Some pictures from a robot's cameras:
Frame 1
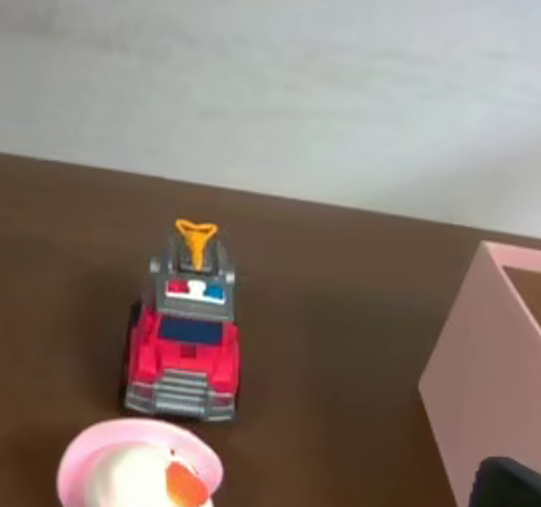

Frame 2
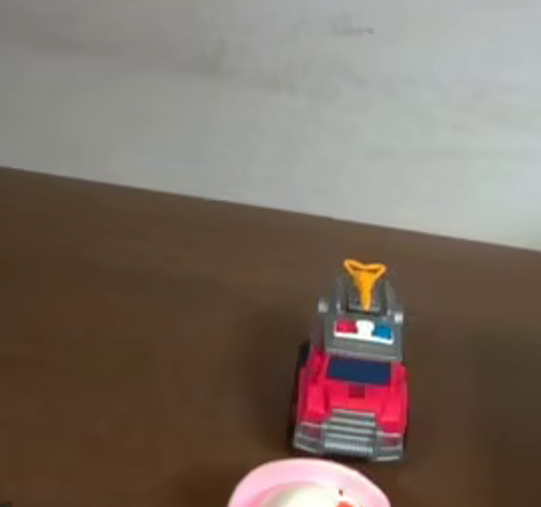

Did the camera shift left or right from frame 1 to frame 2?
Left
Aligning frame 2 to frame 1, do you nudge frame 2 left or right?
Left
